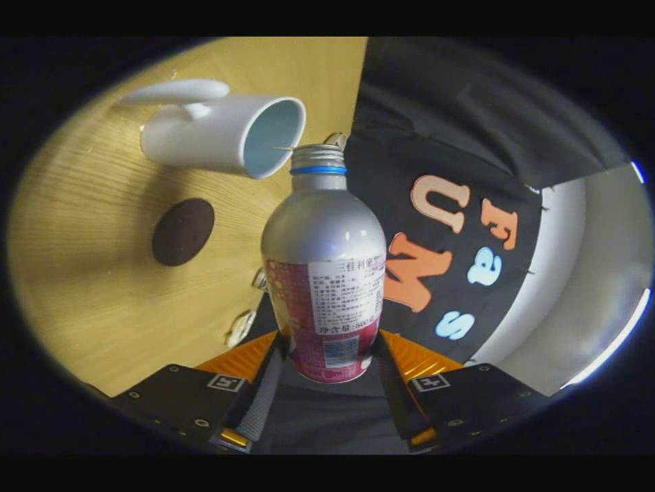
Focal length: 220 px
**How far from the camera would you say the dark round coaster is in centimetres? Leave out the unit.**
24.3

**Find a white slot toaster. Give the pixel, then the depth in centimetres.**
No white slot toaster in view.

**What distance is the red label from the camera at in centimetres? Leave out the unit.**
9.0

